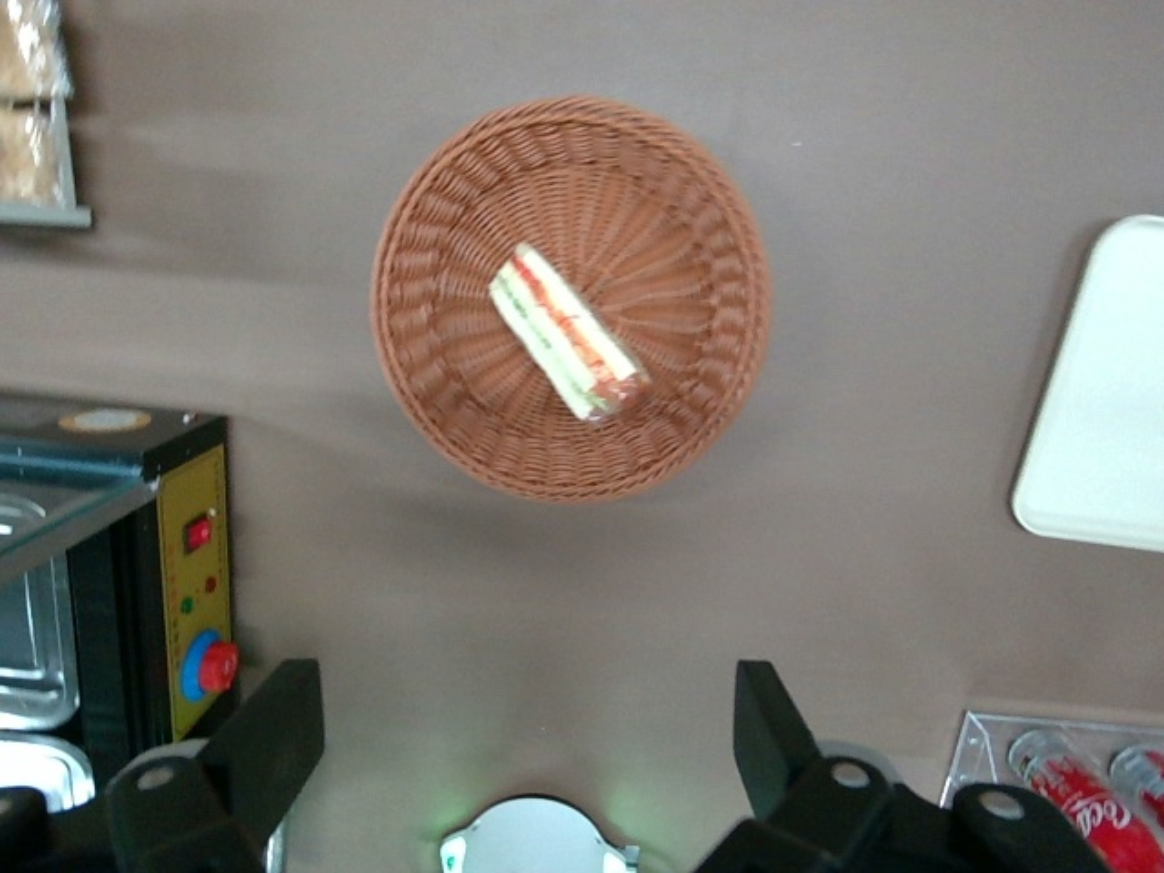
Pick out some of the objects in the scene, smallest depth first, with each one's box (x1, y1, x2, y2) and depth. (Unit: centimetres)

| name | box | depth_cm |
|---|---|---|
| wrapped bread | [489, 244, 649, 422] | 47.1 |
| black and yellow machine | [0, 393, 238, 789] | 51.5 |
| brown wicker basket | [371, 96, 769, 502] | 53.5 |
| metal tray | [0, 555, 80, 731] | 54.4 |
| metal tray | [0, 731, 95, 813] | 54.7 |
| white plastic tray | [1013, 216, 1164, 551] | 59.6 |
| red soda can | [1008, 729, 1164, 873] | 64.2 |

